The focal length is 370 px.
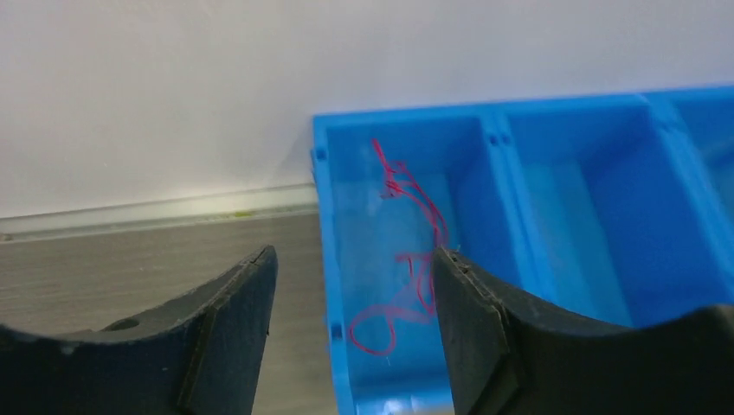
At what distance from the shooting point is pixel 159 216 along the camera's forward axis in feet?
1.277

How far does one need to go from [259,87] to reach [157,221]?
0.214 m

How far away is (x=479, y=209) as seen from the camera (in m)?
0.322

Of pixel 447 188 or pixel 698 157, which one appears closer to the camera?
pixel 698 157

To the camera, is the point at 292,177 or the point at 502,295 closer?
the point at 502,295

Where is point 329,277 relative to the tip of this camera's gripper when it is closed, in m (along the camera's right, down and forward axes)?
(-0.023, 0.029, 0.108)

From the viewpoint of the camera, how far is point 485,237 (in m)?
0.315

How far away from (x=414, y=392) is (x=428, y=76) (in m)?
0.250

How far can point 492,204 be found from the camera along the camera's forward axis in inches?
11.62

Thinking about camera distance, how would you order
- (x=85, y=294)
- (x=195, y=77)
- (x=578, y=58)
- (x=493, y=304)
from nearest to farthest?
1. (x=493, y=304)
2. (x=195, y=77)
3. (x=578, y=58)
4. (x=85, y=294)

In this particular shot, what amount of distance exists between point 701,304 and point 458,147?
227 mm

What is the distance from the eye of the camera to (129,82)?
0.792 ft

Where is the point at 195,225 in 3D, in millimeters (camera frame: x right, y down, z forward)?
(-177, 17, 384)

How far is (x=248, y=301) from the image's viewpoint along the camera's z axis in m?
0.108

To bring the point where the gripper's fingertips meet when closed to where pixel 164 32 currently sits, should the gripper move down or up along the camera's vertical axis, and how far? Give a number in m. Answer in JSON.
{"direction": "up", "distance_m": 0.118}

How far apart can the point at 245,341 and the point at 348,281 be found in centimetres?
26.0

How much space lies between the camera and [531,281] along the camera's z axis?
259 mm

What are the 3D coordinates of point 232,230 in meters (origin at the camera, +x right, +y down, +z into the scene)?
(-0.138, 0.023, 0.383)

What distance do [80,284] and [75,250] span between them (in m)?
0.037

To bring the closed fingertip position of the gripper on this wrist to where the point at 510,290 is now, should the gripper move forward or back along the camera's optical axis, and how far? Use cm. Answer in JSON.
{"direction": "back", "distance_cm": 5.2}

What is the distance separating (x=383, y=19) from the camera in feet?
0.724

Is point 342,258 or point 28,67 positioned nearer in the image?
point 28,67

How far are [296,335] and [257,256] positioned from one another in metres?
0.244

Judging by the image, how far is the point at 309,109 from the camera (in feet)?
0.958

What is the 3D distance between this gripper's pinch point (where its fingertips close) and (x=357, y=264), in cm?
22.2

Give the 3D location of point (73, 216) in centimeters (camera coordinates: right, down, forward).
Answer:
(-30.9, 0.9, 38.9)

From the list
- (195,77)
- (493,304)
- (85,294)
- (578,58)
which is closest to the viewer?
(493,304)
